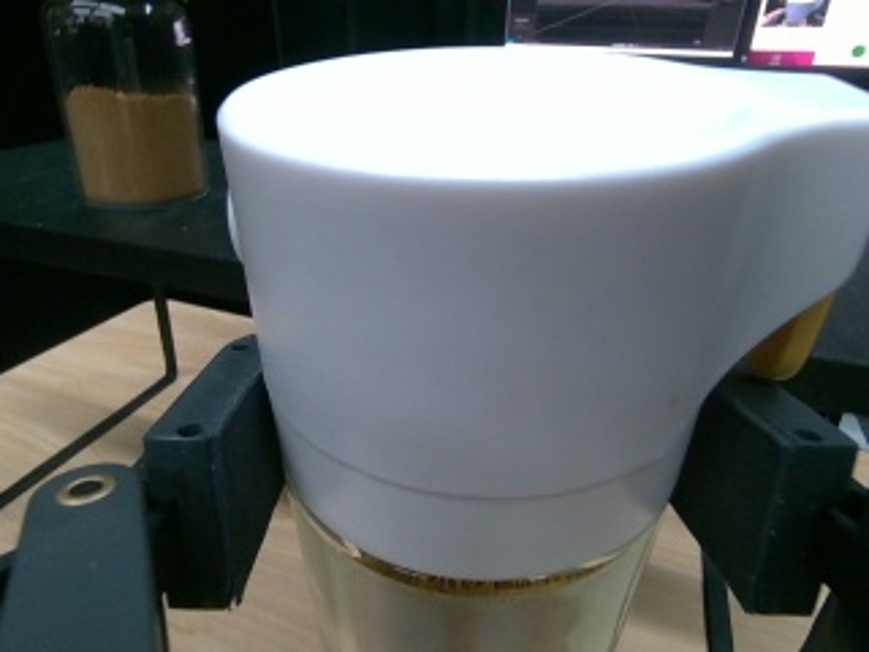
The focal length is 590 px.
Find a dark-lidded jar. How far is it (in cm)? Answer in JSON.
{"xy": [120, 47], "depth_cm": 21.7}
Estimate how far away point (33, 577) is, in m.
0.053
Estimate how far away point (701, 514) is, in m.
0.082
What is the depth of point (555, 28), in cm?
200.7
